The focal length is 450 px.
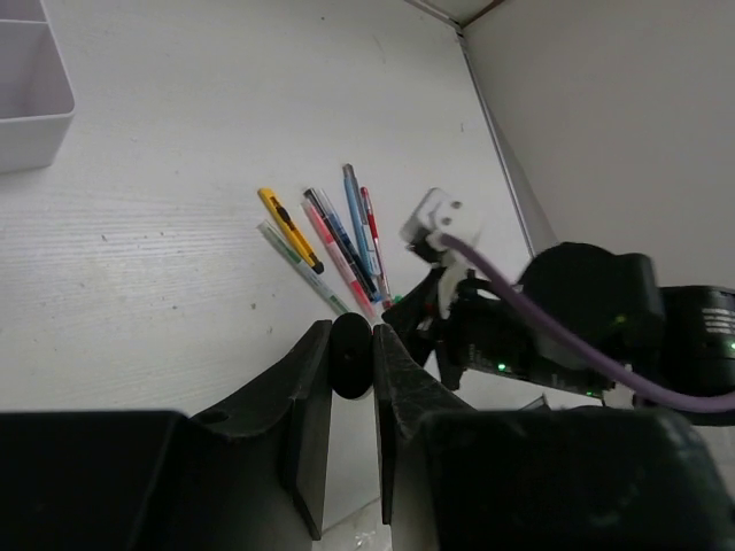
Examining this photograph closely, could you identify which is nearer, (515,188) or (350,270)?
(350,270)

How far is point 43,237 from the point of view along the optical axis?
1.025ft

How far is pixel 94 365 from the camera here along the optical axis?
31.2cm

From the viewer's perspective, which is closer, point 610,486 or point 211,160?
point 610,486

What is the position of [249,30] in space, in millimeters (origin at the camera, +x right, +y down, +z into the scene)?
(-136, -283, 501)

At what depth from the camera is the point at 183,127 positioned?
41.0 centimetres

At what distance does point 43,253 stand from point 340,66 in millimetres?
435

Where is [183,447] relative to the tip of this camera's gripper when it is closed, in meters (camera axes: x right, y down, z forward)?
(-0.010, -0.002, -0.111)

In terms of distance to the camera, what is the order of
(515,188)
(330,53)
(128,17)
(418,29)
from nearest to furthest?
(128,17), (330,53), (418,29), (515,188)

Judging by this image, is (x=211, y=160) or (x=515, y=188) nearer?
(x=211, y=160)

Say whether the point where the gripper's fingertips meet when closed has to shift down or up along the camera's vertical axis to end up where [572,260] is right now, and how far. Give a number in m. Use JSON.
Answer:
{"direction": "up", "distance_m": 0.028}

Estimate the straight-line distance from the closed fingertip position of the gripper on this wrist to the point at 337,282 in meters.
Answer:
0.336

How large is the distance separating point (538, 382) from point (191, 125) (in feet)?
1.218

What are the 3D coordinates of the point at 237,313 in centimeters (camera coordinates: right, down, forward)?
(-11.8, 2.8, 39.5)

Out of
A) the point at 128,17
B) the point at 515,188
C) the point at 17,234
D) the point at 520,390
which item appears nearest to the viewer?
the point at 17,234

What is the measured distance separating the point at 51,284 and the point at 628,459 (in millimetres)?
366

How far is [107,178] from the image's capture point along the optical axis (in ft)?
1.158

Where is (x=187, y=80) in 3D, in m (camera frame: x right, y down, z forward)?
(-0.176, -0.193, 0.427)

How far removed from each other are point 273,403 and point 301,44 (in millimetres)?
573

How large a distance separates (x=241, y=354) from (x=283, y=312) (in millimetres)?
59

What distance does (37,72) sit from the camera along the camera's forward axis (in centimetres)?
30.0

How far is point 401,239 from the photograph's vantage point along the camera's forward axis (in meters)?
0.579

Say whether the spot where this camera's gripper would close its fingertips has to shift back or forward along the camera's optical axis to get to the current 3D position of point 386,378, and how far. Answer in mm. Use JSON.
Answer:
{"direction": "back", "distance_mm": 54}

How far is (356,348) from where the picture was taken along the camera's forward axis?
128 mm

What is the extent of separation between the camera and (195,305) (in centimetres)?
37.2

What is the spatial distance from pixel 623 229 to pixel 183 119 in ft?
2.389

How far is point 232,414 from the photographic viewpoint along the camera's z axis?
7.5 centimetres
